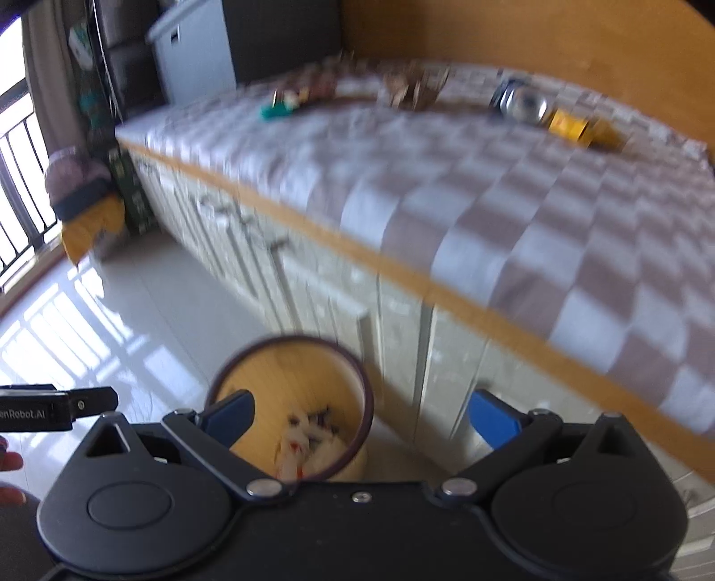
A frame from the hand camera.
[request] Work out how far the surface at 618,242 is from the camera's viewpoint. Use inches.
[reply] Approx. 7.0 in
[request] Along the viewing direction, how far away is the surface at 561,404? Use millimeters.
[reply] Approx. 235 mm
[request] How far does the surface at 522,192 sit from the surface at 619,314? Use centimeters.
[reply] Approx. 12.1 cm
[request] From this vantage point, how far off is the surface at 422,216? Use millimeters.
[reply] Approx. 205 mm
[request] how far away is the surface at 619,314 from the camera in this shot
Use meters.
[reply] Approx. 0.140 m
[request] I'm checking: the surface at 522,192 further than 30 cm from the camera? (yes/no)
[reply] No
